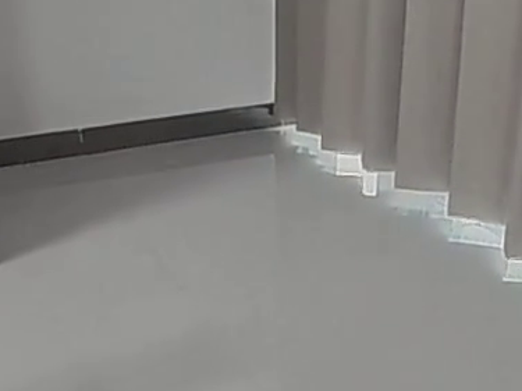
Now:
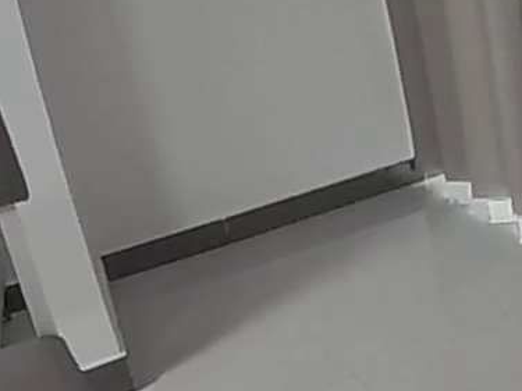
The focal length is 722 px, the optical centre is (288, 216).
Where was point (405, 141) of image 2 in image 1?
[267, 83]
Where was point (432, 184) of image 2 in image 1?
[284, 131]
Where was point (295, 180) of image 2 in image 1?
[156, 104]
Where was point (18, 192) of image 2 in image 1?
out of view
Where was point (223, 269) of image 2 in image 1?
[71, 177]
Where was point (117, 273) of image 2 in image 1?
out of view
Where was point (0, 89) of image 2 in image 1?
out of view
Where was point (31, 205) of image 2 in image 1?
out of view
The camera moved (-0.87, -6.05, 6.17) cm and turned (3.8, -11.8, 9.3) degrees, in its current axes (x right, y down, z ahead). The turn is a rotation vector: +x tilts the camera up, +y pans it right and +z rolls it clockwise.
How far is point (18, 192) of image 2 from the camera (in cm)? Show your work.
Match in image 1: out of view, so can't triangulate
Depth ≈ 82.6 cm
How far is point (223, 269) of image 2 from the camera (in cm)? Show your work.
Match in image 1: (71, 177)
Lens distortion: small
Without the rotation = (71, 177) rotated by (-3.8, 11.8, -9.3) degrees = (226, 248)
Parallax in y = 248 - 269 = -21 px
Pixels from centre = 248 - 216 = 32 px
Depth = (focal length · move down - pixels from centre · move ahead) / parallax = (722 · (-6.05) - 32 · 6.17) / (-21) = (-4368.1 - 197.44) / (-21) = -4565.54 / (-21) = 217.4 cm
